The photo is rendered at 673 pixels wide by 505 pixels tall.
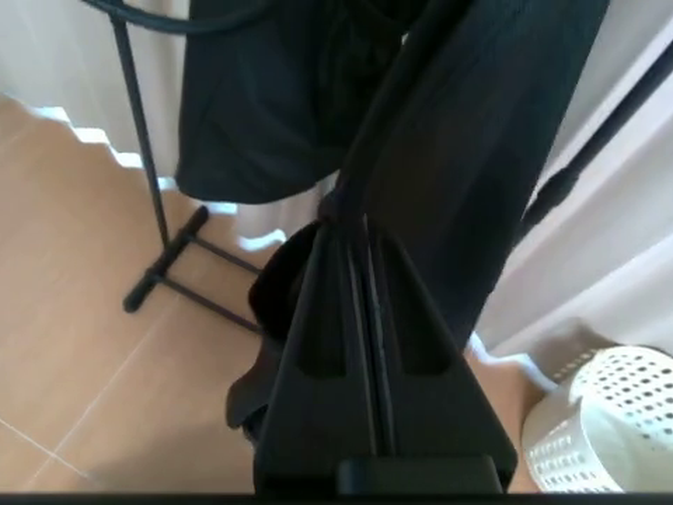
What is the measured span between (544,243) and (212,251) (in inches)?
36.95

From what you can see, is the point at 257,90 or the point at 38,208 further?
the point at 38,208

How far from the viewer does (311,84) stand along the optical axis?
0.57 meters

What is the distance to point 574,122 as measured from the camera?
74.5 centimetres

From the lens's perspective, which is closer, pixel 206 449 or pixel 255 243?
pixel 206 449

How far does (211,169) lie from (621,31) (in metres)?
0.61

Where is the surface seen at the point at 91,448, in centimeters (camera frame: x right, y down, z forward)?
(-58.9, 47.3, 108.1)

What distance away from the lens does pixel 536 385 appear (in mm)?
1366

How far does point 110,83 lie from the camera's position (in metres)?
1.28

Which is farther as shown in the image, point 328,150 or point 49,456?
point 49,456

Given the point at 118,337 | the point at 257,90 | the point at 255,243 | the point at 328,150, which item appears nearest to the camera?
the point at 257,90

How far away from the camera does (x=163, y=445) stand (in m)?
1.11

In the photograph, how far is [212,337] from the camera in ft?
4.20

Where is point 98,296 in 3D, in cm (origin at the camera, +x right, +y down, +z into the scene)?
(-67.8, 12.6, 128.8)

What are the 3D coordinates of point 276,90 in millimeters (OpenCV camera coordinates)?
(-70, -194, 547)

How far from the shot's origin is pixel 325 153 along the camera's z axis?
0.63 m

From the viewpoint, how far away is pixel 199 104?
0.56 metres

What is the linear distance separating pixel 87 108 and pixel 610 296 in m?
1.58

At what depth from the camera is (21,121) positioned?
5.192ft

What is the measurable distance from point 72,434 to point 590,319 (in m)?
1.29

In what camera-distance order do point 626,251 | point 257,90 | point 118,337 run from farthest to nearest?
point 118,337 → point 626,251 → point 257,90

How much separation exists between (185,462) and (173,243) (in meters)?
0.62

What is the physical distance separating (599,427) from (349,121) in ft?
3.90
